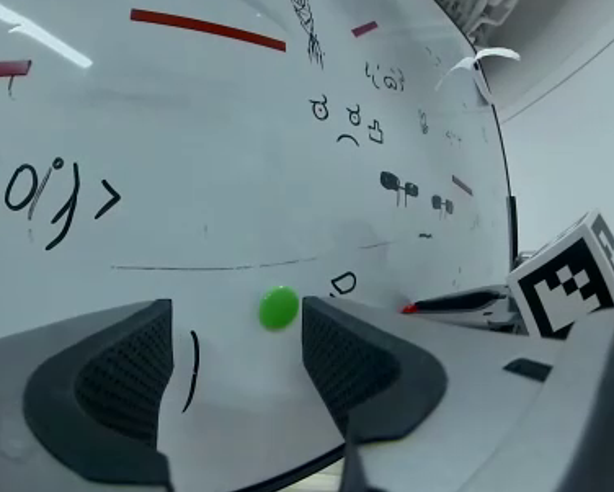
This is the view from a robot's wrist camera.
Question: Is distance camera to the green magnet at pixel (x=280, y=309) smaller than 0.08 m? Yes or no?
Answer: no

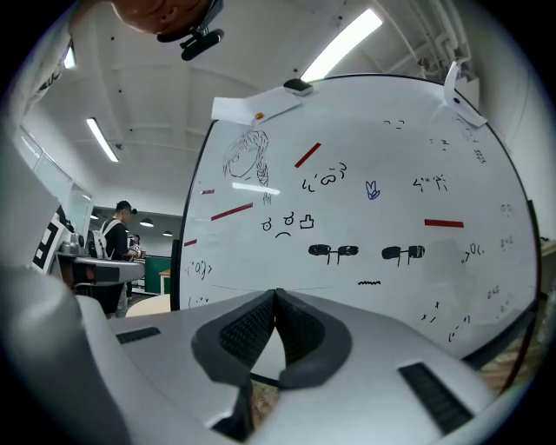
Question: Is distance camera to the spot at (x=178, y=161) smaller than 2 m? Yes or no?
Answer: no

